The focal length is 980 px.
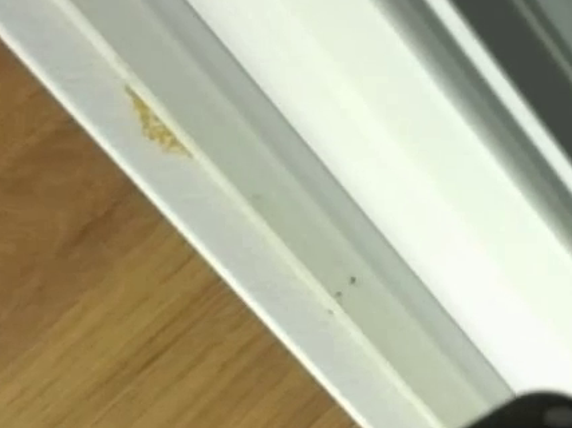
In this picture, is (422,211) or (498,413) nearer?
(498,413)

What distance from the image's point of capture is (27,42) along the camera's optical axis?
0.25m

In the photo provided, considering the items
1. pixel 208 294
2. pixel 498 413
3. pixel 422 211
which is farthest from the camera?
pixel 208 294

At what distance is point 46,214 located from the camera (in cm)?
39.2

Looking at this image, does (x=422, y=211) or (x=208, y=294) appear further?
(x=208, y=294)

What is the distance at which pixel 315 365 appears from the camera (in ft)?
0.86

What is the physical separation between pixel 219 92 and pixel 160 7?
23 mm

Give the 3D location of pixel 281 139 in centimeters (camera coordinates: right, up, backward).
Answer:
(0.0, 1.8, -25.0)

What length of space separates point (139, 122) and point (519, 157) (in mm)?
104

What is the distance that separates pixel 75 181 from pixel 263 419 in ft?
0.39

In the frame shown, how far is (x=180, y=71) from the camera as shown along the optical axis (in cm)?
24.3

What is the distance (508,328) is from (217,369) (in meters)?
0.19

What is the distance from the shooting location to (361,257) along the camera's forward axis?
0.25m

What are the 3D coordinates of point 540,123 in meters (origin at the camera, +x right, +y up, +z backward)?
(0.044, 0.016, -0.166)

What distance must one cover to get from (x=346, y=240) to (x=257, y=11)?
0.06 metres

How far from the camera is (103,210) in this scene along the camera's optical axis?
0.39 meters

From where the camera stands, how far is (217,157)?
0.25m

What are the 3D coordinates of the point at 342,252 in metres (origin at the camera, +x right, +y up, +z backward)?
(0.015, -0.010, -0.252)

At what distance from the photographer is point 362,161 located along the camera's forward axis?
235mm

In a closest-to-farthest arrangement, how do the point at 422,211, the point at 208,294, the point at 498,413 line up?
1. the point at 498,413
2. the point at 422,211
3. the point at 208,294

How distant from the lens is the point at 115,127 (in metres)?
0.25

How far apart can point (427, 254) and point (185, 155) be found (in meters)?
0.06

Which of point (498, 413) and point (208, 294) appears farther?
point (208, 294)
